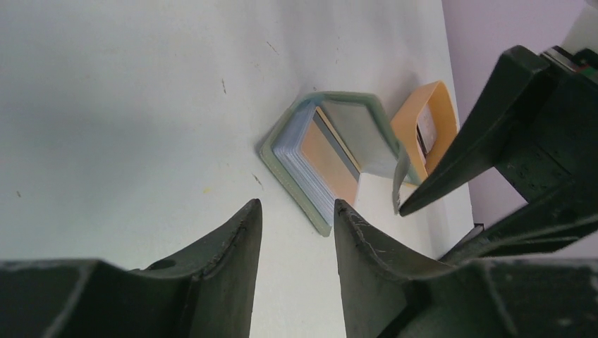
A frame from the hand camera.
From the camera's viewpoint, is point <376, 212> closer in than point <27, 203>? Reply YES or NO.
NO

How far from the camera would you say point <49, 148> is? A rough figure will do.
14 centimeters

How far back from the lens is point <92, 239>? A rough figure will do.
15 centimeters

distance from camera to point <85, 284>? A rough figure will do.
3 centimeters

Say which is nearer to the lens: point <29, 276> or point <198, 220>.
point <29, 276>

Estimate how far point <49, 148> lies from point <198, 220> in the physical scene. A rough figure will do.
8 centimeters

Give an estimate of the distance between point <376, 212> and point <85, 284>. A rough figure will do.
34 centimeters

